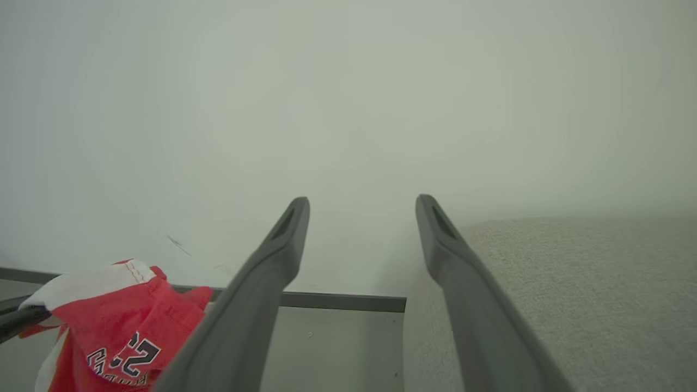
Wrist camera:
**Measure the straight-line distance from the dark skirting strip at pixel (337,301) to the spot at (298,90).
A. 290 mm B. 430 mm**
B

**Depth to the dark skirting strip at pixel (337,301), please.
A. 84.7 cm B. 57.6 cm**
B

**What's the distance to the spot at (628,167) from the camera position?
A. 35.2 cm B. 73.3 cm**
A

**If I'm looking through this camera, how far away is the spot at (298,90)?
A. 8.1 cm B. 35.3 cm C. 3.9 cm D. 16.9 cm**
B

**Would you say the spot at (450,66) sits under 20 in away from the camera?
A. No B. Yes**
B

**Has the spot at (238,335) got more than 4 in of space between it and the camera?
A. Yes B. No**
B

